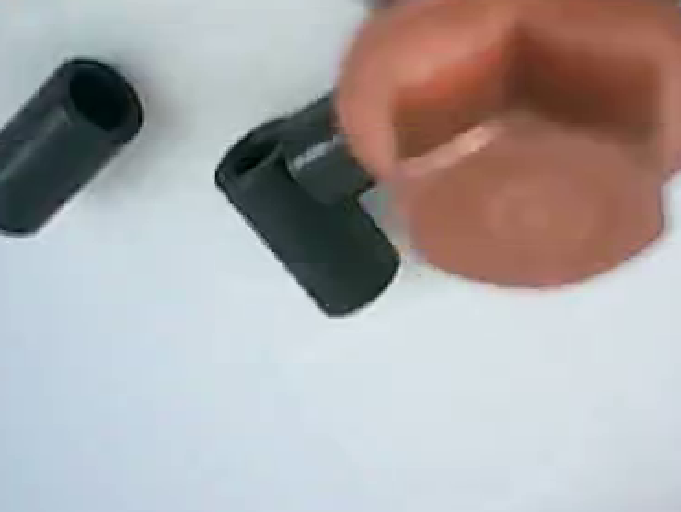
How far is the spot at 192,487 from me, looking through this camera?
22.0cm
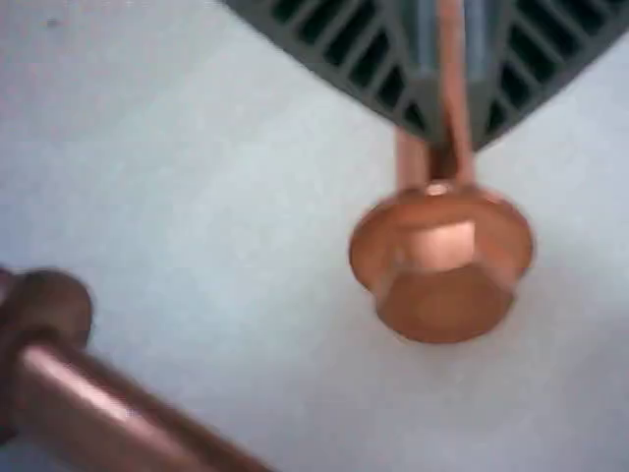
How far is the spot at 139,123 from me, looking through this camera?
14.7cm
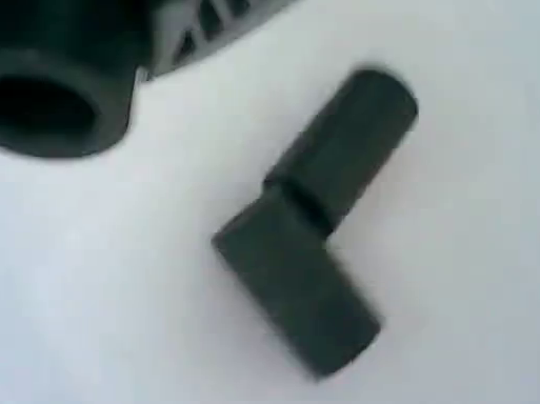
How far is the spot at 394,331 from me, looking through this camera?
21.4cm
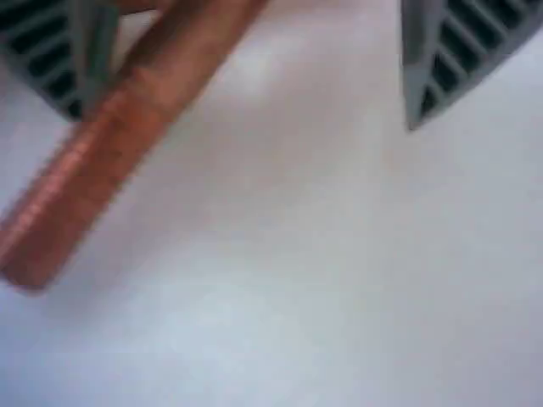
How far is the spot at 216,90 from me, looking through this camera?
13.6cm
